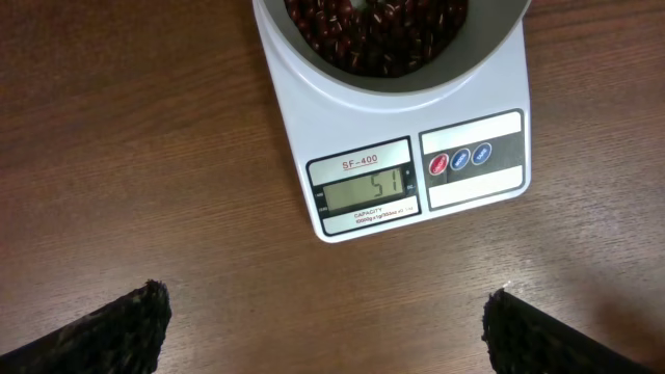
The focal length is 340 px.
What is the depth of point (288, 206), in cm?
24.2
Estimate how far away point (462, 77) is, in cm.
14.4
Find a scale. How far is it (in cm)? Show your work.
Pixel: (409, 143)
Edge pixels: (285, 121), (530, 117)
Size in pixels = √((530 - 285)² + (121 - 117)²) = 245 px
Actual size ≈ 15.5 cm
Distance = focal length × actual size / size in pixels = 340 × 15.5 / 245 = 21.5 cm
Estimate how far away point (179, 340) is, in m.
0.262
